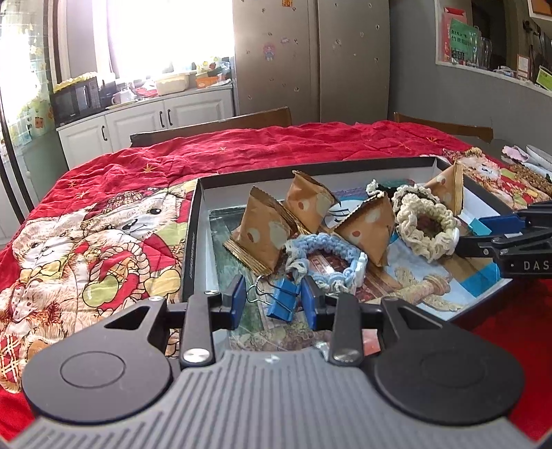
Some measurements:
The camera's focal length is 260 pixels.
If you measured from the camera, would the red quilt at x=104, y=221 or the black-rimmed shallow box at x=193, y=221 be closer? black-rimmed shallow box
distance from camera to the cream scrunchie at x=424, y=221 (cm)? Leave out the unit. 20
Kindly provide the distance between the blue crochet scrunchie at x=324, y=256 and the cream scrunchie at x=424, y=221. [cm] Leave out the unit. 10
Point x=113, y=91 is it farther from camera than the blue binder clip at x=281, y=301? yes
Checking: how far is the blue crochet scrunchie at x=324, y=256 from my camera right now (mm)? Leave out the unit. 205
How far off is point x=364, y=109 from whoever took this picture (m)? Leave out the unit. 1.35
